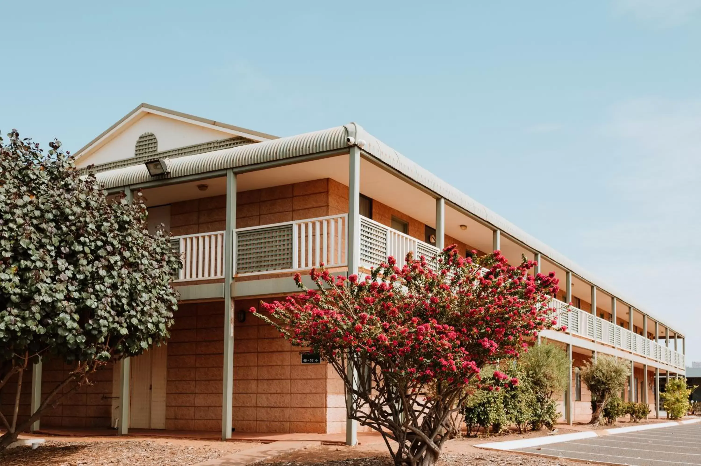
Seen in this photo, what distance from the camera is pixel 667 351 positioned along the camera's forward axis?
40531 mm

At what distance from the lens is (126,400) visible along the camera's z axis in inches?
583

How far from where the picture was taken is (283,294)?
14.0 m

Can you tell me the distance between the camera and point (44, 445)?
532 inches

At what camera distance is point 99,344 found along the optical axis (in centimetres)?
1145

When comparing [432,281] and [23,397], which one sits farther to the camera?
[23,397]

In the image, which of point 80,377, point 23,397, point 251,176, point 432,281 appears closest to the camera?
point 432,281

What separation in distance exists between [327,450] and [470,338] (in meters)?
3.84

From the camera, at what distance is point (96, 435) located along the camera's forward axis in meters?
15.4

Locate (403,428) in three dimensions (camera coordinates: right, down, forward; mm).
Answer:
(689, 2527, 9734)

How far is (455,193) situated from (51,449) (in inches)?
377

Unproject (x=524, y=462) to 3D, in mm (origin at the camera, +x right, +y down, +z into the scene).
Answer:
(2567, 3379, 11094)

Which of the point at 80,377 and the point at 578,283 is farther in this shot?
the point at 578,283

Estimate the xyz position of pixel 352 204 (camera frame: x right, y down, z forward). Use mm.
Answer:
(26, -488, 12945)

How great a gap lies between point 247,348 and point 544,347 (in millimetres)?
7215

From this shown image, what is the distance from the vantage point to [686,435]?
70.0 ft

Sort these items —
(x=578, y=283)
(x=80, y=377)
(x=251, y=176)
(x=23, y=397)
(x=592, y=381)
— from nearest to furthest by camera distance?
(x=80, y=377), (x=251, y=176), (x=23, y=397), (x=592, y=381), (x=578, y=283)

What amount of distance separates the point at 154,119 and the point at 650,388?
120 feet

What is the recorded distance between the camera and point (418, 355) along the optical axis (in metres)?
9.21

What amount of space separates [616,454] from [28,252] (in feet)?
34.0

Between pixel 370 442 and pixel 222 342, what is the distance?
4796 mm

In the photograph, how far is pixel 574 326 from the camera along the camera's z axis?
80.6 feet

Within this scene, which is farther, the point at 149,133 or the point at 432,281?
the point at 149,133
